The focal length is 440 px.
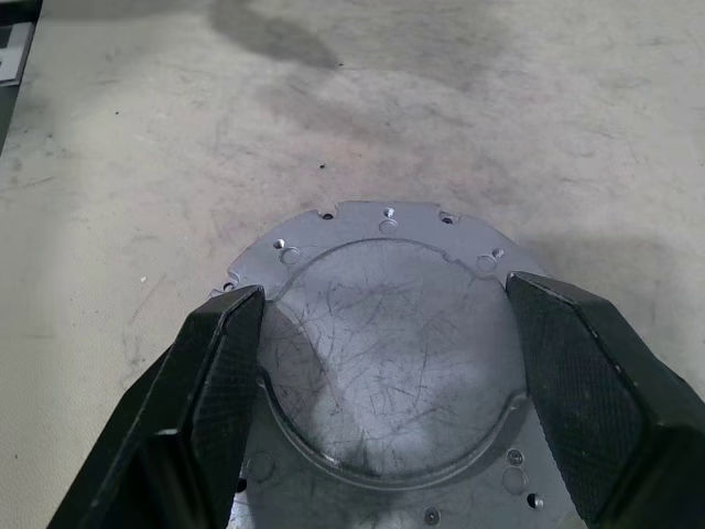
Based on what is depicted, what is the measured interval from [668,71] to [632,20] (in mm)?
36

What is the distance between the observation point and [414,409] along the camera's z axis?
9.0cm

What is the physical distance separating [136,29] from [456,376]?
234 mm

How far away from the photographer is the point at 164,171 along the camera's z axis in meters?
0.176

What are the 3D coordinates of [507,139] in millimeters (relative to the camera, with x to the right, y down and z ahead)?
(63, -49, 173)

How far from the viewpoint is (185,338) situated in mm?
74

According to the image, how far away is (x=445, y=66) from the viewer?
19.8 centimetres

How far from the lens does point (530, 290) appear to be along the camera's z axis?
0.306 ft

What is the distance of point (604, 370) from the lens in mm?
65

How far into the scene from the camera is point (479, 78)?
0.633ft

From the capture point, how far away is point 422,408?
9.1 cm

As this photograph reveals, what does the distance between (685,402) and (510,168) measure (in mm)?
122

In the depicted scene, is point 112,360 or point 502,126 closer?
point 112,360

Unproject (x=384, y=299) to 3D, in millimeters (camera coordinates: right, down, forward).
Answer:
(9, 9, 103)

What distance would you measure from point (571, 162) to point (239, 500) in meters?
0.160

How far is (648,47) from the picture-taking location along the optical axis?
19.9cm

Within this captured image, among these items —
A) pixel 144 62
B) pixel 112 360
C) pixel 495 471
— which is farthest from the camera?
pixel 144 62

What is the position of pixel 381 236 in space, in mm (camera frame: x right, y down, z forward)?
(9, -7, 112)

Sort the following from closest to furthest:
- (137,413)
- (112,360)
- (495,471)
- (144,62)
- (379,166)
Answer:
(137,413), (495,471), (112,360), (379,166), (144,62)

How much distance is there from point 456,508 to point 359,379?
0.031 m

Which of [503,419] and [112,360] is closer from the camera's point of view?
[503,419]

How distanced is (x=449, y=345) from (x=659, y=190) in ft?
0.396

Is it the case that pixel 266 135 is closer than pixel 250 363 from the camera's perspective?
No
